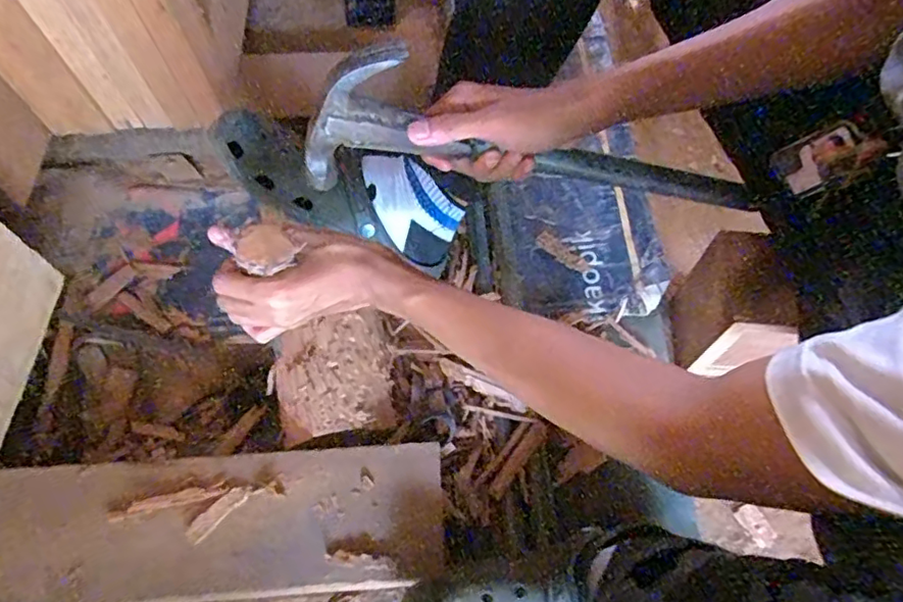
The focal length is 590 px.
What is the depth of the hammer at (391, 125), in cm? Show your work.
Edges: (305, 173), (751, 193)
Real size across the line of sight ≈ 33.9 cm
Size in the image = sqrt((751 - 305)^2 + (193 - 173)^2) = 446 px
Distance = focal length * real size / size in the image = 590 * 33.9 / 446 = 44.8 cm
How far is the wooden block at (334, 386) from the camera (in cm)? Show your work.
Edges: (273, 382), (393, 360)
Real size across the line of sight ≈ 12.4 cm
Size in the image = sqrt((393 - 273)^2 + (382 - 360)^2) = 122 px
Distance = focal length * real size / size in the image = 590 * 12.4 / 122 = 60.0 cm
